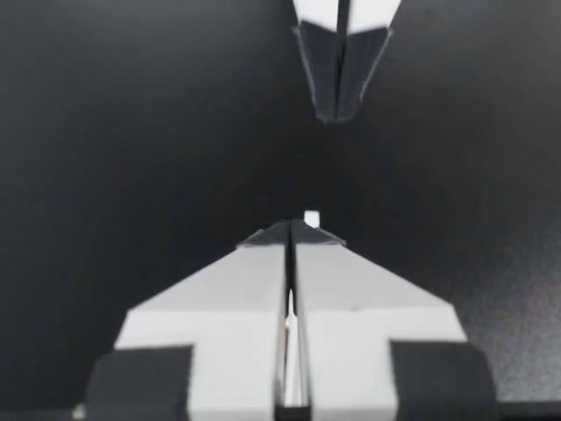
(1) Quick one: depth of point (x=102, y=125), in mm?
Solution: 370 mm
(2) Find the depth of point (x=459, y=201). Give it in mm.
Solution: 353 mm
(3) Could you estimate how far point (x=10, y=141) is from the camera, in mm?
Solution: 363 mm
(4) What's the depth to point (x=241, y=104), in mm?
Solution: 380 mm
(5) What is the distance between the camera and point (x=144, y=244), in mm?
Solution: 337 mm
